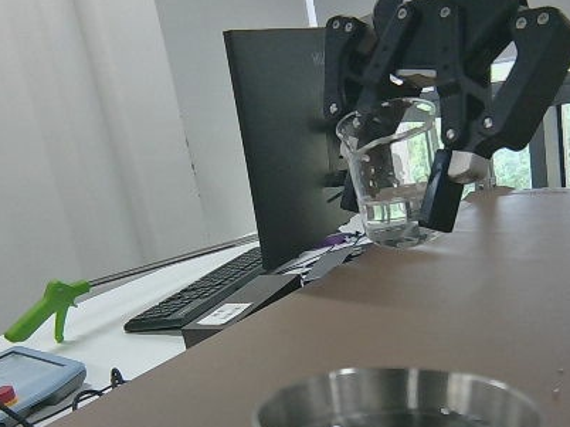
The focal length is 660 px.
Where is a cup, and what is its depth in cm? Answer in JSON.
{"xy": [387, 139], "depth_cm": 29.7}
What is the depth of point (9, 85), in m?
2.482
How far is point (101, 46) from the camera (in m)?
2.341
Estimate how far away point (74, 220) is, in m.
2.683
